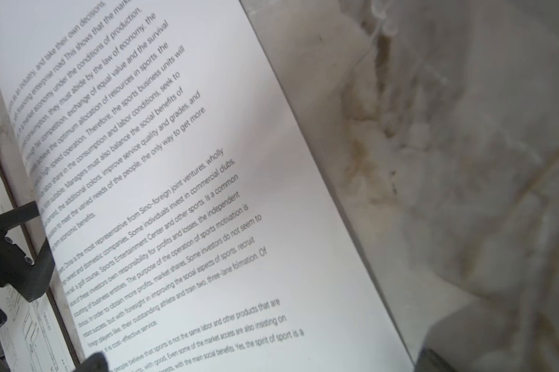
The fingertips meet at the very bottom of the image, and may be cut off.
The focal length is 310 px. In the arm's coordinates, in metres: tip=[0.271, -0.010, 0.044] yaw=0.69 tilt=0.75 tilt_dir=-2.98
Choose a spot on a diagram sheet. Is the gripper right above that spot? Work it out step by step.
Diagram sheet: at (38, 338)
Spot straight below the gripper: (306, 326)
Error right in the image ≈ -0.312 m
Error up in the image ≈ -0.119 m
Image right, in the arm's axes = (cos(yaw), sin(yaw)) = (cos(0.69), sin(0.69)) = (0.771, 0.637)
Image up, in the arm's axes = (-sin(yaw), cos(yaw)) = (-0.637, 0.771)
Move = error right × image right + error up × image up = -0.312 × (0.771, 0.637) + (-0.119) × (-0.637, 0.771) = (-0.165, -0.290) m
Goal = tip + move = (0.271, -0.010) + (-0.165, -0.290) = (0.106, -0.300) m
Length of the move = √((-0.165)² + (-0.290)²) = 0.334 m
Lined up (within 0.02 m)? 0.334 ≥ 0.02, so no
